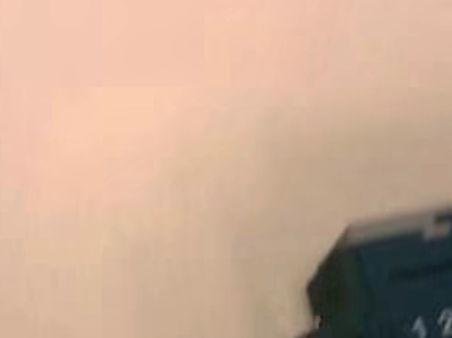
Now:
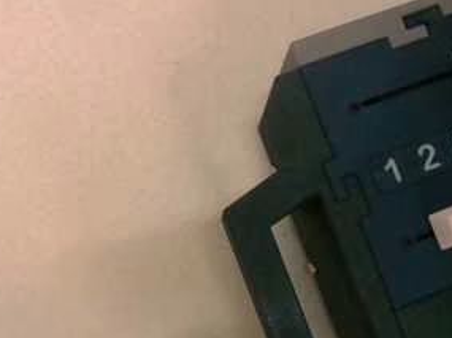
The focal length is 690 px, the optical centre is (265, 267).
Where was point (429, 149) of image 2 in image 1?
[449, 315]
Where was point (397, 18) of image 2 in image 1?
[430, 213]
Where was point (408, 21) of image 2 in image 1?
[438, 216]
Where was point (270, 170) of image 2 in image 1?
[316, 322]
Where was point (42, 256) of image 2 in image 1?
out of view
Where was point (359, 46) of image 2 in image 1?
[400, 231]
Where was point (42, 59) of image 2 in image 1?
[137, 210]
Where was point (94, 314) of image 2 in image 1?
out of view
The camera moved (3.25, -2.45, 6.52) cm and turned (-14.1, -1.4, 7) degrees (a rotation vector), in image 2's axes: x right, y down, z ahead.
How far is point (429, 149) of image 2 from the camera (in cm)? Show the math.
Same point in image 1: (449, 315)
Lens distortion: small
With the camera's turn undone = (449, 315) rotated by (14.1, 1.4, -7) degrees = (465, 119)
Shift in x = 465 − 429 = 36 px
Pixels from centre = 465 − 265 = 200 px
Depth = (focal length × move right − pixels from centre × move ahead) / shift = (690 × 3.25 − 200 × 6.52) / 36 = (2242.5 − 1304) / 36 = 938.5 / 36 = 26.1 cm
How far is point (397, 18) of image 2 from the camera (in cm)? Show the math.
Same point in image 1: (430, 213)
Lens distortion: small
With the camera's turn undone = (430, 213) rotated by (14.1, 1.4, -7) degrees = (439, 12)
Shift in x = 439 − 397 = 42 px
Pixels from centre = 439 − 265 = 174 px
Depth = (focal length × move right − pixels from centre × move ahead) / shift = (690 × 3.25 − 174 × 6.52) / 42 = (2242.5 − 1134.48) / 42 = 1108.02 / 42 = 26.4 cm
